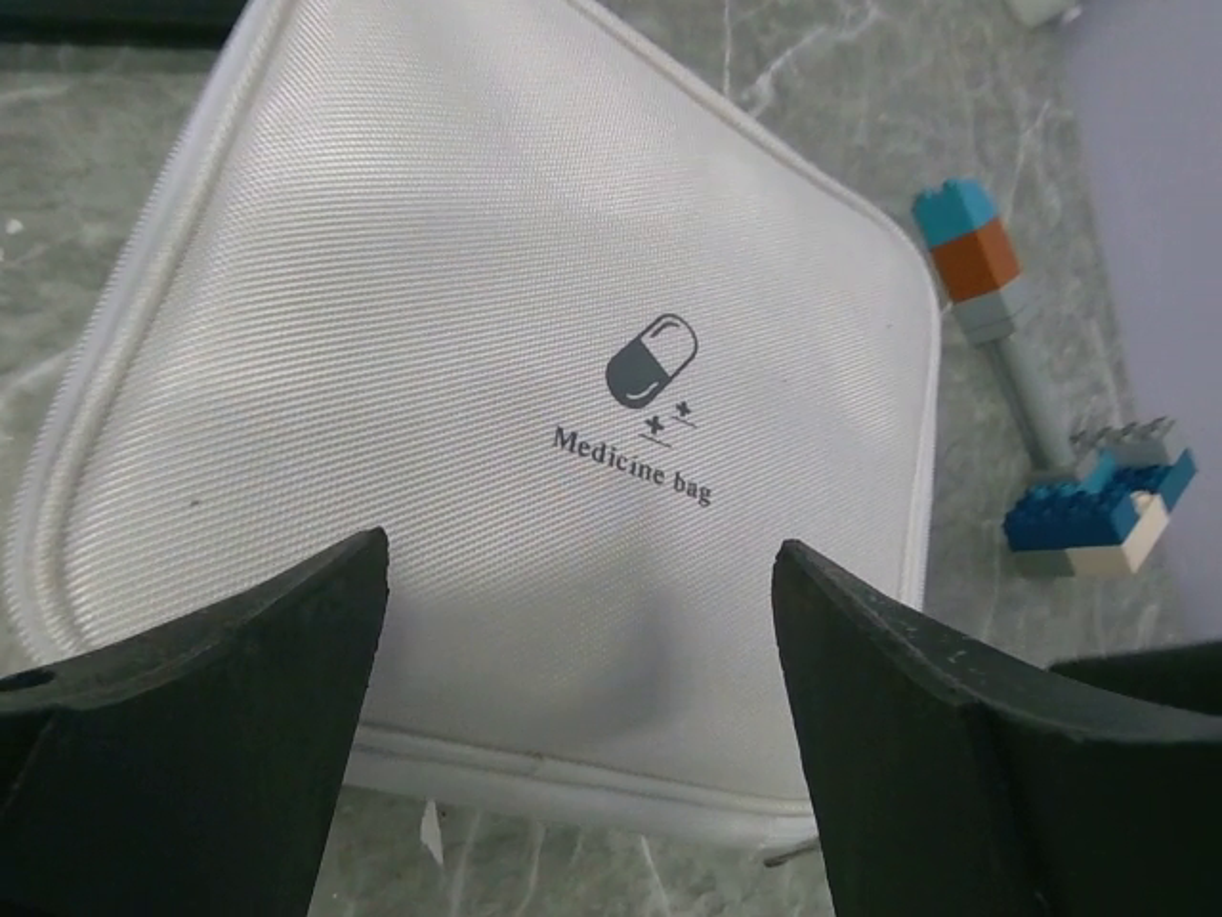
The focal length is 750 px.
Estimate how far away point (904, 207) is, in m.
0.459
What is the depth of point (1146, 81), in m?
0.593
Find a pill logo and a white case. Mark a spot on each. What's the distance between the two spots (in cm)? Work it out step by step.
Pill logo: at (646, 363), depth ≈ 21.7 cm
White case: at (426, 209), depth ≈ 18.9 cm
Gap across the image ≈ 6.7 cm
Depth gap = 21.7 - 18.9 = 2.8 cm
Total distance = sqrt(gap across the image^2 + depth gap^2) = sqrt(6.7^2 + 2.8^2) = 7.3 cm
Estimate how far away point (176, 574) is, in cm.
14.7
